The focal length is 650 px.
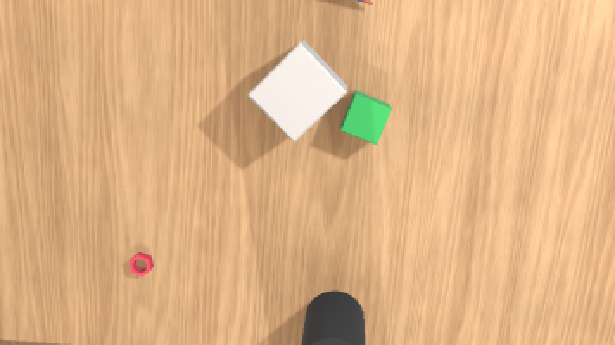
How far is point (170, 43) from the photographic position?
1.270ft

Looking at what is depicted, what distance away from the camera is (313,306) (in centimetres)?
40.5

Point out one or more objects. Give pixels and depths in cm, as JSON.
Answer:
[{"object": "block", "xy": [365, 118], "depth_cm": 36.7}, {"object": "nut", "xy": [139, 269], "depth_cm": 41.7}]

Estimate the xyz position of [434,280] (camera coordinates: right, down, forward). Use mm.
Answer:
(81, 69, 410)

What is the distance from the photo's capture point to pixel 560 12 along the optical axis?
1.213 feet

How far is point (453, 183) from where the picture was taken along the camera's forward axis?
39.6 cm

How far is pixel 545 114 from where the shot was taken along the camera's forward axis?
38.3 cm

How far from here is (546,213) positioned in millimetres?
396

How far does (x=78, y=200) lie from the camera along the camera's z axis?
0.412m

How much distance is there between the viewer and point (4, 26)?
1.281ft
